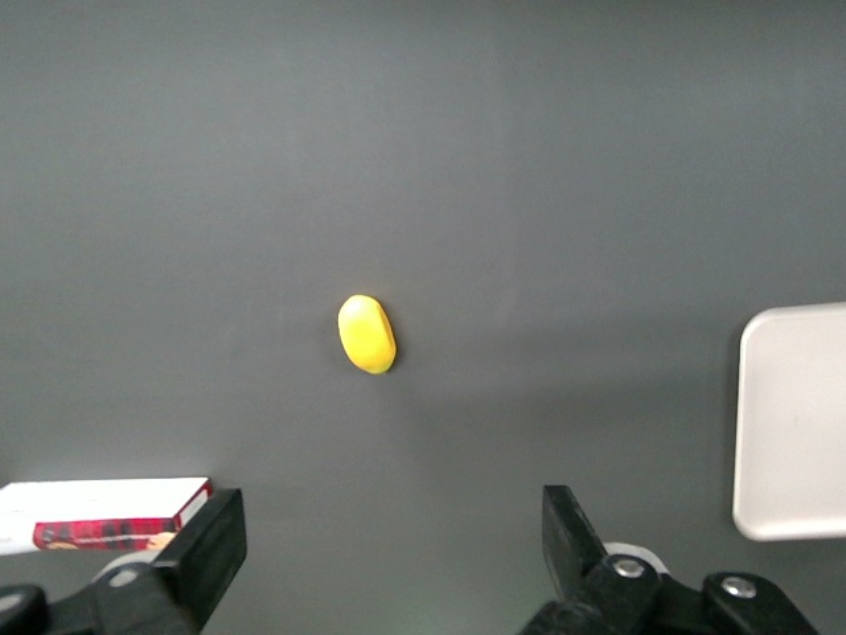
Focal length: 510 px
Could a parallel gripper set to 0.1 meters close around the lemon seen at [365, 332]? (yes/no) Yes
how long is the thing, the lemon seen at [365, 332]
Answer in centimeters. Around 8.6 centimeters
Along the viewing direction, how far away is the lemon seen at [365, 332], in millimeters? Around 513 millimeters
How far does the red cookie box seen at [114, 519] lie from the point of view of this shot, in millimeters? Around 525 millimeters
